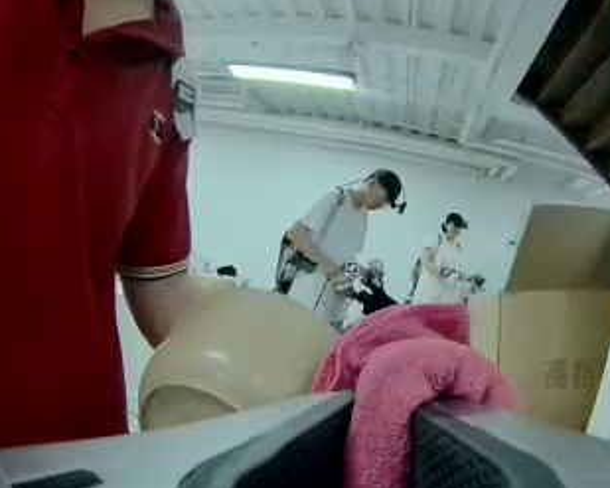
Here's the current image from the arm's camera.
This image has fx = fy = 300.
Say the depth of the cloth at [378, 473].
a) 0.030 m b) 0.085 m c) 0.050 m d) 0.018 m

b) 0.085 m

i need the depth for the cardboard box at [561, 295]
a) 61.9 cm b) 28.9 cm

a) 61.9 cm

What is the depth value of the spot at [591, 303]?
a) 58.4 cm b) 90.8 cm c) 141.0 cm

a) 58.4 cm

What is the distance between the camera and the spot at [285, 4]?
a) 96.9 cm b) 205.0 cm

b) 205.0 cm

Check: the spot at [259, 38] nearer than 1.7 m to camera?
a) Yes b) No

b) No

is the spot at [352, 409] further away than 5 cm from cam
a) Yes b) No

a) Yes

